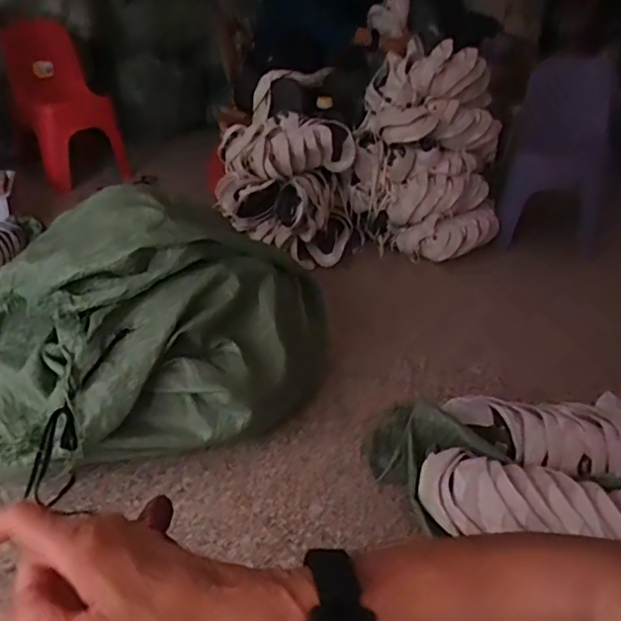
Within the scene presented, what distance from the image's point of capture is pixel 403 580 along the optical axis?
0.330 m

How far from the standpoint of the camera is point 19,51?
2110mm

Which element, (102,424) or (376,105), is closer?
(102,424)

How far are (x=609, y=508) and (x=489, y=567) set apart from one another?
0.660m

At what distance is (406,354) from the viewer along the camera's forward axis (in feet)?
4.526

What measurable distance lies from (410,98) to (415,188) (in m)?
0.253

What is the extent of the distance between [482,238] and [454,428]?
88.9 centimetres

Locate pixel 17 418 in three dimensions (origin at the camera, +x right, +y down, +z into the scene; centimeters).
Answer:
(-48.3, 17.8, 95.6)

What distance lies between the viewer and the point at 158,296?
3.352 feet

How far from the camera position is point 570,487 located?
891mm

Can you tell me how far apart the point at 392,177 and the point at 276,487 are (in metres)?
1.031

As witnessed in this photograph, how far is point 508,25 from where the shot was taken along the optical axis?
7.483 ft

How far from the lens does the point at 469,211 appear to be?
1.814 metres

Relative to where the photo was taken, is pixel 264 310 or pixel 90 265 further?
pixel 264 310

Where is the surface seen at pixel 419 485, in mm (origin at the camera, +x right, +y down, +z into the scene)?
(181, 289, 963)

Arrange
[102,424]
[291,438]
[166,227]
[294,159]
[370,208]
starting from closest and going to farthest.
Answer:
[102,424] → [166,227] → [291,438] → [294,159] → [370,208]

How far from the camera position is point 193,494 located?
102.8 cm

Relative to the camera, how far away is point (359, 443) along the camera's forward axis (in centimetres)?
115.1

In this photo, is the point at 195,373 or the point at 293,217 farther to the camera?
the point at 293,217

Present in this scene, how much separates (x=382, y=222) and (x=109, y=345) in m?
1.082

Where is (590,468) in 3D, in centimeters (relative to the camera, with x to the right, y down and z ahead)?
(47.5, 26.7, 98.4)

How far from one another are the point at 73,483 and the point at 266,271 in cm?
51.7

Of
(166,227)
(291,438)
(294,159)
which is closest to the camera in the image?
(166,227)
